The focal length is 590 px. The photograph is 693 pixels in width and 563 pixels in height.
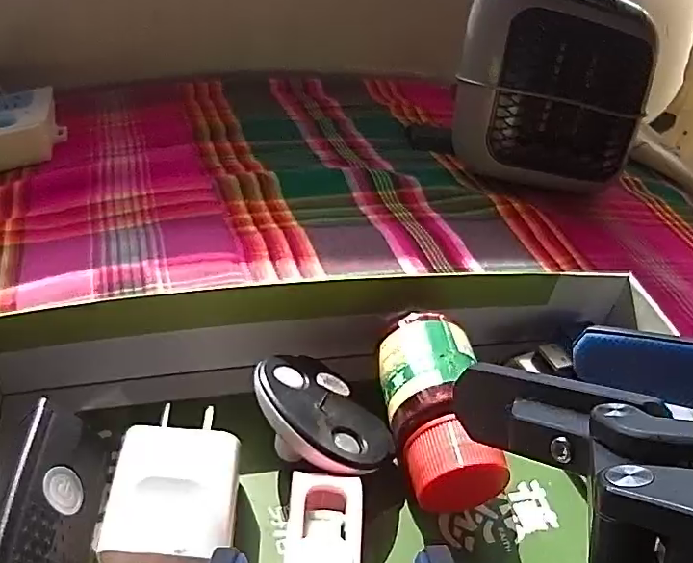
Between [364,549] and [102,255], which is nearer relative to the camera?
[364,549]

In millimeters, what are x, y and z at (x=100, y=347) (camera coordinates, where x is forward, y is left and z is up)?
(174, 77, -19)

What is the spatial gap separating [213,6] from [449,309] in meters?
0.339

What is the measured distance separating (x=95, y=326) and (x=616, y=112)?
307 mm

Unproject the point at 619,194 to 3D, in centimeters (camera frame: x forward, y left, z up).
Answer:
(38.7, -19.0, 6.9)

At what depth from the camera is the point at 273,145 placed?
35.2 centimetres

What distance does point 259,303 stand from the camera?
0.184 meters

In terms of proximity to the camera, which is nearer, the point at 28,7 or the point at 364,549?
the point at 364,549

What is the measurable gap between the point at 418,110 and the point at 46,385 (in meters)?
0.342

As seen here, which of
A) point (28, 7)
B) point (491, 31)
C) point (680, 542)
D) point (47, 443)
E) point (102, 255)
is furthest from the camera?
point (28, 7)

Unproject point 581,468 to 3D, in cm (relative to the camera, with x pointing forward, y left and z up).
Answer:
(10.0, -4.4, -3.3)

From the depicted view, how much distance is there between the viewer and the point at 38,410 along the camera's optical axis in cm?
13.9

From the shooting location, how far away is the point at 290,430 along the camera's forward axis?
0.500 ft

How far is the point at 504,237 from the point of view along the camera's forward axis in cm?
30.2

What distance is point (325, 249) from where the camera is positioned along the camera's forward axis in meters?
0.266

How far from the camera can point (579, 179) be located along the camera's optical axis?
1.134 ft

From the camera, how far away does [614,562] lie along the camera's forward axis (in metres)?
0.068

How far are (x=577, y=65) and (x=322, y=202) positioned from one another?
0.167 meters

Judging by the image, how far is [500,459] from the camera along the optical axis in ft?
0.492

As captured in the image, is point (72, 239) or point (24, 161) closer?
point (72, 239)

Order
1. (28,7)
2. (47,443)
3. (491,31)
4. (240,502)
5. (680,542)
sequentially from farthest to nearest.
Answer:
(28,7), (491,31), (240,502), (47,443), (680,542)

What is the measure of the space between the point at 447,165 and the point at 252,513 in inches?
10.57

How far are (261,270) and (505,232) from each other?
13.5 cm
